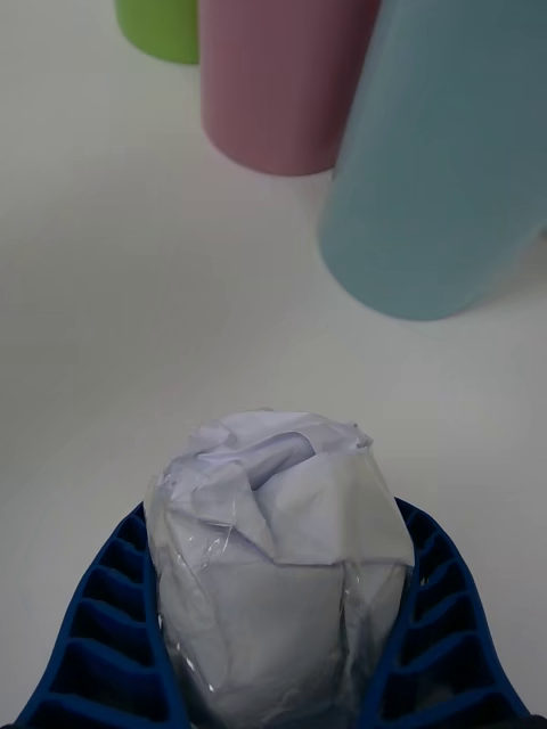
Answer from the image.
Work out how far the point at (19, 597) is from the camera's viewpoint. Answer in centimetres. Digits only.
23.6
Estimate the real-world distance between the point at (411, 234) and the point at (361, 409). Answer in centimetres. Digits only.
11.7
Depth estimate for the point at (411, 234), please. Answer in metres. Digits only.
0.272
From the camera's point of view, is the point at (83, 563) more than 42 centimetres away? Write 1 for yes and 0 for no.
0
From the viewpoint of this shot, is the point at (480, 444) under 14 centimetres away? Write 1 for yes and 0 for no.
0
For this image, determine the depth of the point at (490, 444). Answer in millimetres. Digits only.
305
